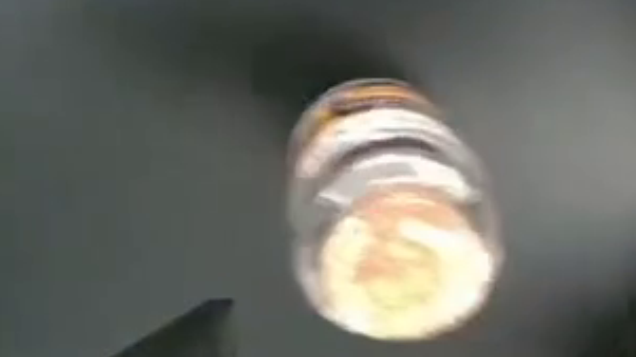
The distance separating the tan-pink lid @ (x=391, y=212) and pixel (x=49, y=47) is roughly 9 cm.
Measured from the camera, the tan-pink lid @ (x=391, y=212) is 12 cm away.
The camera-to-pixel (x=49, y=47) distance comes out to 16 cm.
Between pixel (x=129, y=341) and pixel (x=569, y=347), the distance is 13 cm.
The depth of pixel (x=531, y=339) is 19 cm.
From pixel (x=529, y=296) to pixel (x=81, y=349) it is 13 cm.
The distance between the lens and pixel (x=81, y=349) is 20 cm.
